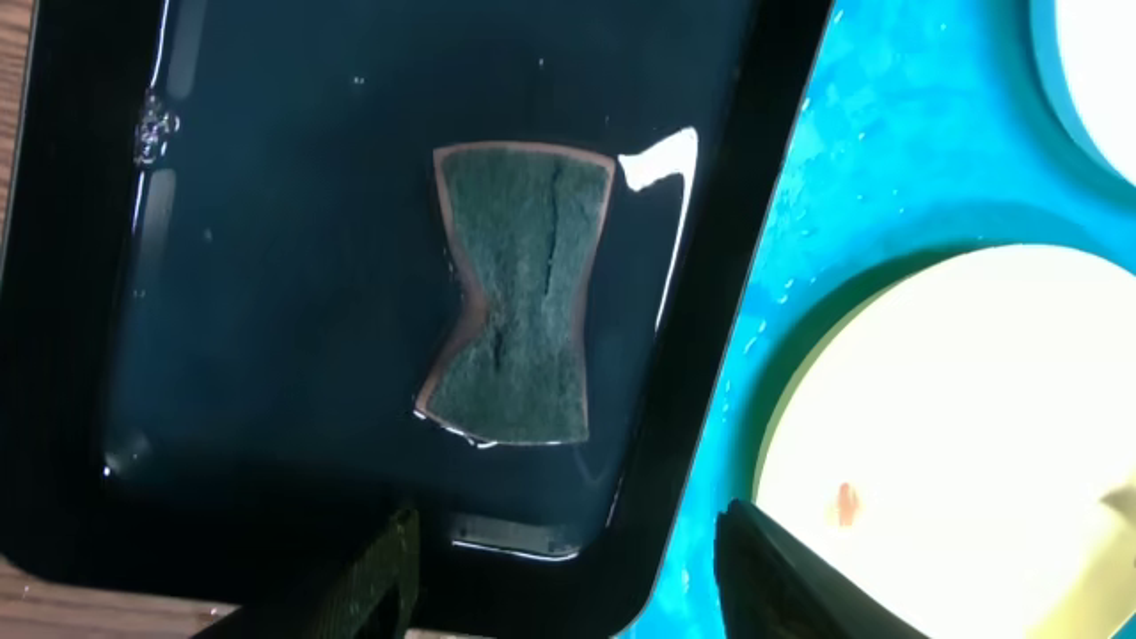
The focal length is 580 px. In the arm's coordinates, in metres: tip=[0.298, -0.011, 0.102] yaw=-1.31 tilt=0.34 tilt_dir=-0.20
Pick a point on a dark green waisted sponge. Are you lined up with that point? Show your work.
Dark green waisted sponge: at (515, 291)
Spot straight below the gripper: (525, 383)
Offset right in the image: about -0.004 m
Offset up in the image: about 0.029 m
Image right, in the arm's axes = (cos(yaw), sin(yaw)) = (cos(-1.31), sin(-1.31)) = (0.258, -0.966)
Image up, in the arm's axes = (-sin(yaw), cos(yaw)) = (0.966, 0.258)
Move = offset right * image right + offset up * image up = -0.004 * (0.258, -0.966) + 0.029 * (0.966, 0.258) = (0.027, 0.011) m
Target = tip + move = (0.298, -0.011) + (0.027, 0.011) = (0.325, 0.000) m
Length of the move = sqrt(0.027^2 + 0.011^2) = 0.029 m
Lined up (within 0.02 m)? 0.029 >= 0.02, so no
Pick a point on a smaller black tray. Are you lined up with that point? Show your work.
Smaller black tray: at (267, 212)
Spot straight below the gripper: (525, 383)
Offset right in the image: about -0.080 m
Offset up in the image: about 0.053 m
Image right, in the arm's axes = (cos(yaw), sin(yaw)) = (cos(-1.31), sin(-1.31)) = (0.258, -0.966)
Image up, in the arm's axes = (-sin(yaw), cos(yaw)) = (0.966, 0.258)
Move = offset right * image right + offset up * image up = -0.080 * (0.258, -0.966) + 0.053 * (0.966, 0.258) = (0.031, 0.091) m
Target = tip + move = (0.298, -0.011) + (0.031, 0.091) = (0.329, 0.080) m
Length of the move = sqrt(0.031^2 + 0.091^2) = 0.096 m
Lined up (within 0.02 m)? 0.096 >= 0.02, so no
